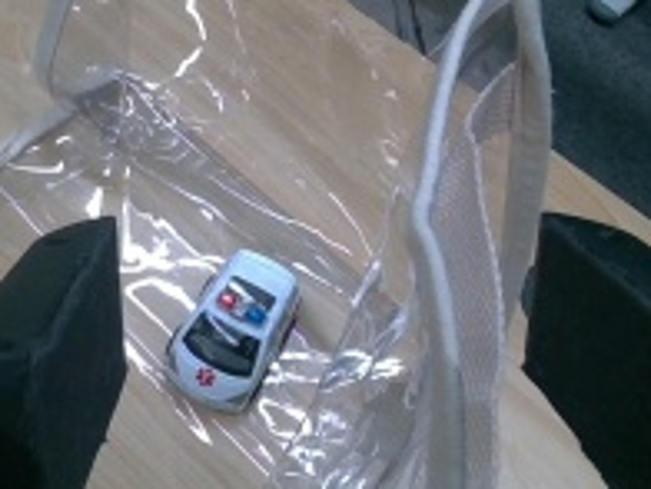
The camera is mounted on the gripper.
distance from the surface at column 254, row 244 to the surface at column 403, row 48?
~170 mm
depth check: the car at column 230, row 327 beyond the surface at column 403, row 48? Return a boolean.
False
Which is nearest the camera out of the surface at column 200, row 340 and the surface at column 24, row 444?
The surface at column 24, row 444
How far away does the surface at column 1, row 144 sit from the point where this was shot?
~338 mm
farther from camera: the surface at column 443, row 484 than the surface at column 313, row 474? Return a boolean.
False
